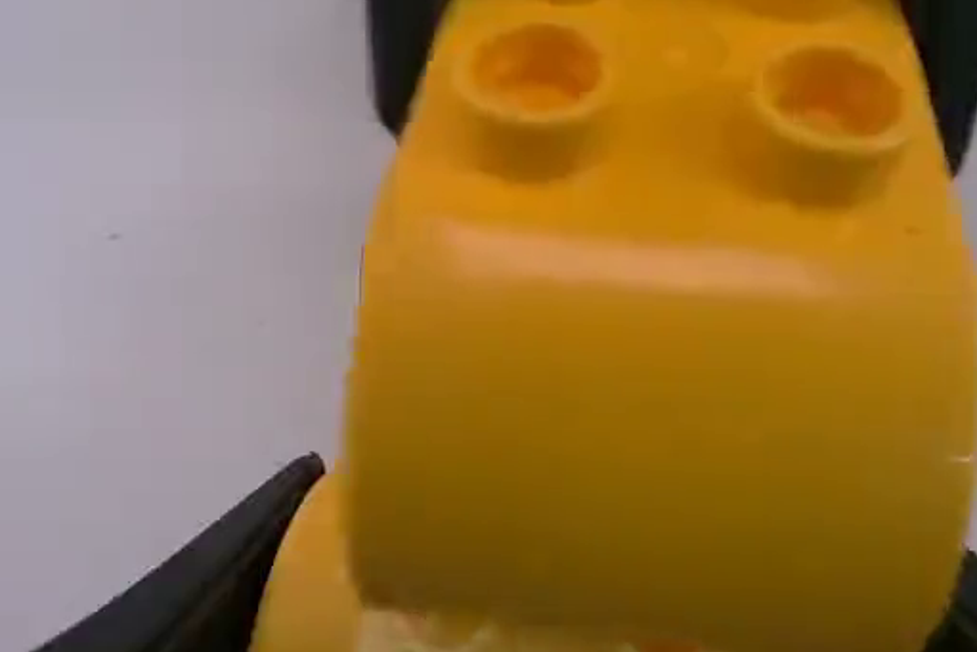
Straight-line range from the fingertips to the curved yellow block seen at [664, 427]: 62 millimeters.
